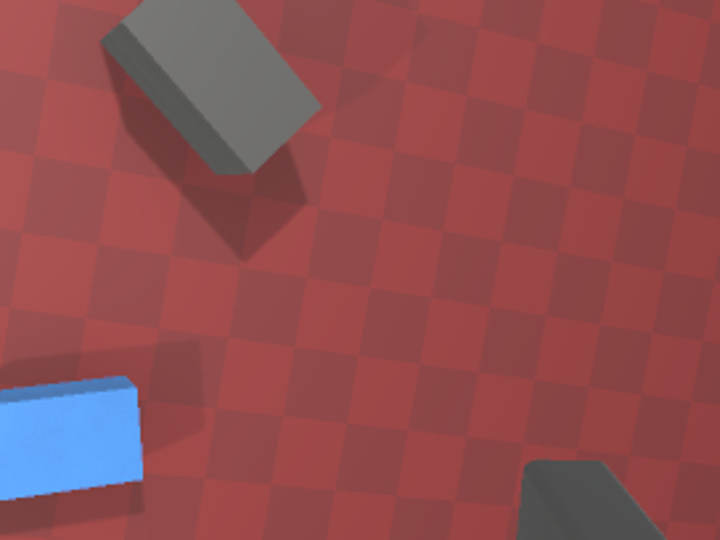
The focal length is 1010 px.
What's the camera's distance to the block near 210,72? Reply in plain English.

About 35.8 cm from the camera.

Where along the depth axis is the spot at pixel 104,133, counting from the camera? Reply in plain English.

Roughly 39.1 cm.

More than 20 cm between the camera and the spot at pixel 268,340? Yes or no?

yes

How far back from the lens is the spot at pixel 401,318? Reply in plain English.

Depth: 45.1 cm.

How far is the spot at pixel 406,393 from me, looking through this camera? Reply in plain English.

It's roughly 45.4 cm from the lens.

